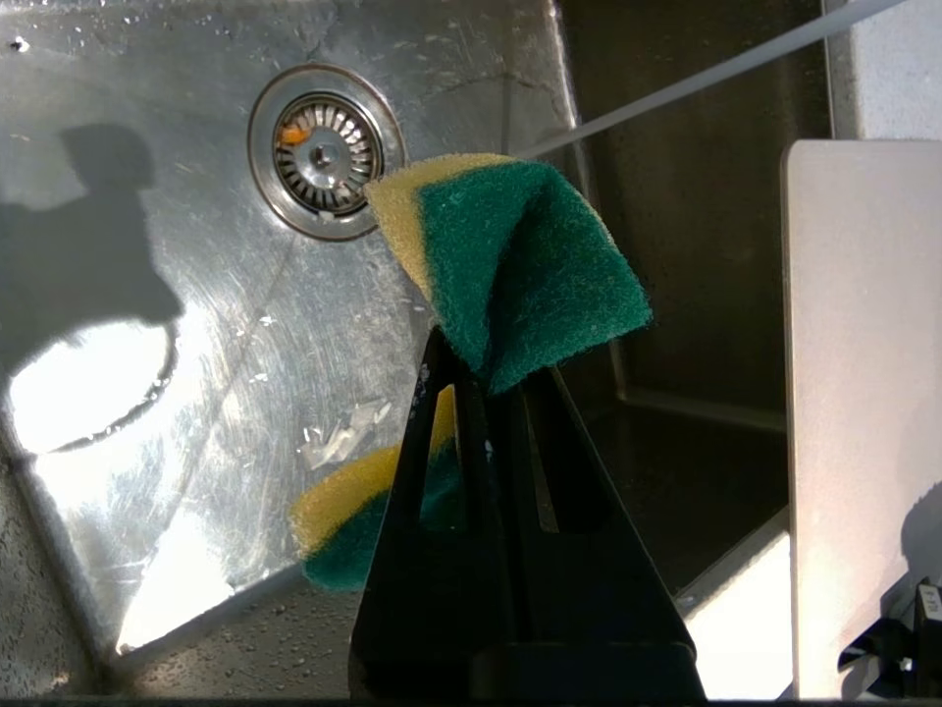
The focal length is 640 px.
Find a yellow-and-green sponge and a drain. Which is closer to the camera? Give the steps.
Yellow-and-green sponge: at (537, 227), depth ≈ 11.9 cm
Drain: at (323, 134), depth ≈ 44.7 cm
Comparison: 11.9 < 44.7
Answer: yellow-and-green sponge
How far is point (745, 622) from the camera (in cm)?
34.7
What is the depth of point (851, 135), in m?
0.40
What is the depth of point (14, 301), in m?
0.34
